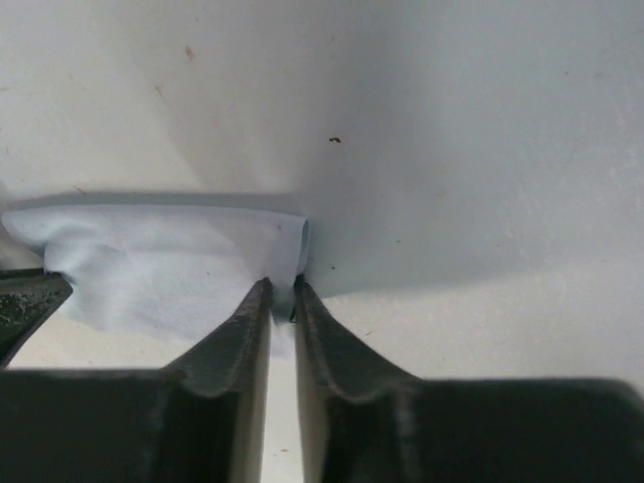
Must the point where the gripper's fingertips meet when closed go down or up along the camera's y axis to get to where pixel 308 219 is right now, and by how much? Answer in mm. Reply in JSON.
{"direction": "up", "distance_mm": 24}

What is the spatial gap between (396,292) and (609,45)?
0.267 ft

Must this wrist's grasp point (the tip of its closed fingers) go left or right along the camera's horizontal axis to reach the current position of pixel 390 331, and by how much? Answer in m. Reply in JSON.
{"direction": "right", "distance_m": 0.037}

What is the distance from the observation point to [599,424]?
33 mm

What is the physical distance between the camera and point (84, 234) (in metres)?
0.165

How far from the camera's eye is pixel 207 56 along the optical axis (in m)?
0.116

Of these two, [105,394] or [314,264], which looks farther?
[314,264]

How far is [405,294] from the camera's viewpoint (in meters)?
0.140

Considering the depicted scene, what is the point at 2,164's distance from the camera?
0.529 feet

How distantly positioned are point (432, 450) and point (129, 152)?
5.46 inches

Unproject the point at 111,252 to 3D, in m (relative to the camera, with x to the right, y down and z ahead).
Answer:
(-0.084, 0.004, 0.166)

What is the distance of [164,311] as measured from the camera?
0.179 metres

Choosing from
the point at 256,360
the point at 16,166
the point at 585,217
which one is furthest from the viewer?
the point at 16,166

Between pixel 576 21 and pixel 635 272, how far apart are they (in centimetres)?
6.4

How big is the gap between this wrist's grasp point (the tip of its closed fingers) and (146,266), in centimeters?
5.8

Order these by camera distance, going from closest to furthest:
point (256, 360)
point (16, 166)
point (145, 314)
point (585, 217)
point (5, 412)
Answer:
point (5, 412), point (256, 360), point (585, 217), point (16, 166), point (145, 314)

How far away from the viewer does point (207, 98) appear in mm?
122

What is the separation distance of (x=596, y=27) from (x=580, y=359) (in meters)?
0.092

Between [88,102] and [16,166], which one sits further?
[16,166]

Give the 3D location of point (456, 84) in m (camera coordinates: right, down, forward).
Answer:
(0.031, -0.037, 0.103)

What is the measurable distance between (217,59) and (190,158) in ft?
0.108

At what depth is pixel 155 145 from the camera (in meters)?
0.136

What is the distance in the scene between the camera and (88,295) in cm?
18.6

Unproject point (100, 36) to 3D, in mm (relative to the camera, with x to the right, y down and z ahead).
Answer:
(-65, -60, 121)

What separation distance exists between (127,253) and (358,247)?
3.62 inches

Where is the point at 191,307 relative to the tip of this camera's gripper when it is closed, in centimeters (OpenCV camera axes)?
(-3.9, 1.0, 2.3)
